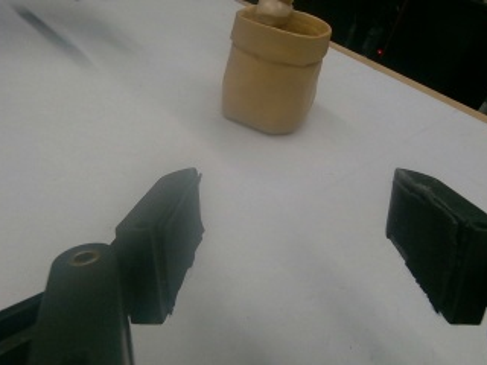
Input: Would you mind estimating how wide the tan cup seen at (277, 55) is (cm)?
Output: Probably around 6.6 cm.
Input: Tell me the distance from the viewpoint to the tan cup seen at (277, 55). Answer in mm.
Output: Close to 215 mm.
